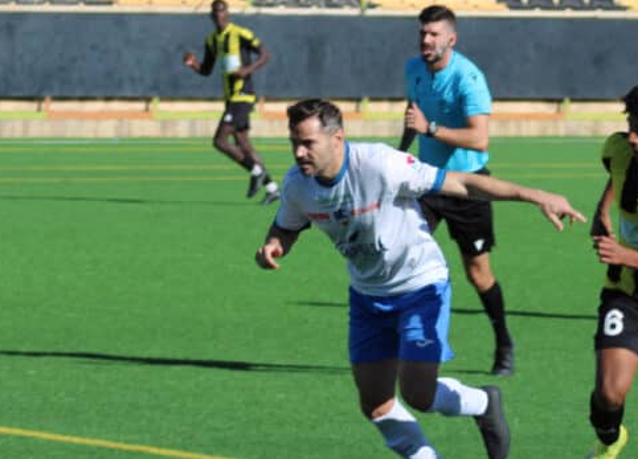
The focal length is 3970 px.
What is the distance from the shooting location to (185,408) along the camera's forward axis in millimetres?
20998

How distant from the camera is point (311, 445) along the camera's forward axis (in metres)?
19.0

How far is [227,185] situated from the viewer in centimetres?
5586

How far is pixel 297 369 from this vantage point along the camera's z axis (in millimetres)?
23808

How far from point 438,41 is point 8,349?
3.44 m

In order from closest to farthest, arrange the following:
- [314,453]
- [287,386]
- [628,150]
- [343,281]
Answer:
[628,150] → [314,453] → [287,386] → [343,281]

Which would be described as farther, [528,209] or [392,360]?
[528,209]

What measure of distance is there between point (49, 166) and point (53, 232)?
2218 centimetres

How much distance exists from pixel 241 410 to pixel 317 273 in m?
13.7

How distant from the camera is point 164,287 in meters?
32.1

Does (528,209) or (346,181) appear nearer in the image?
(346,181)

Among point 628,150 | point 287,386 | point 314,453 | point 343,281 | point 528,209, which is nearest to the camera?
point 628,150

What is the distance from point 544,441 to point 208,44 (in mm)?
31291

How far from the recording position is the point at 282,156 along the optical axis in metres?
68.7

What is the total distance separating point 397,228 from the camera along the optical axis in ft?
52.8

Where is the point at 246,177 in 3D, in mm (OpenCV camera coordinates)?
(-1079, -772, 59473)

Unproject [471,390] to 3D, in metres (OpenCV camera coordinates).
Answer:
(0.65, 0.69, 16.92)

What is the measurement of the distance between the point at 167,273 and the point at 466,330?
22.4 feet

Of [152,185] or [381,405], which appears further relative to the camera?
[152,185]

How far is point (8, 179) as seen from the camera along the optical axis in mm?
56800

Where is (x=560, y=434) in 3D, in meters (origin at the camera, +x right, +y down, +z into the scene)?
(1.20, 1.02, 19.68)

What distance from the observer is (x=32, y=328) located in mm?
27214

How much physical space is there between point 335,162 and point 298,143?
0.27 meters
